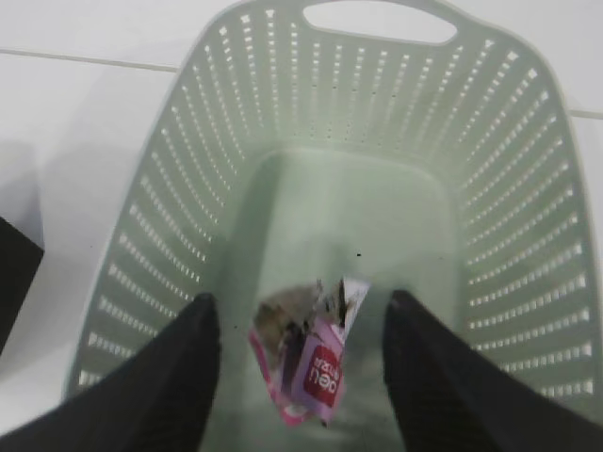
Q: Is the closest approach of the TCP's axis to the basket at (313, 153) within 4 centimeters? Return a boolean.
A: True
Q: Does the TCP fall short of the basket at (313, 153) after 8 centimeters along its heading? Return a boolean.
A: True
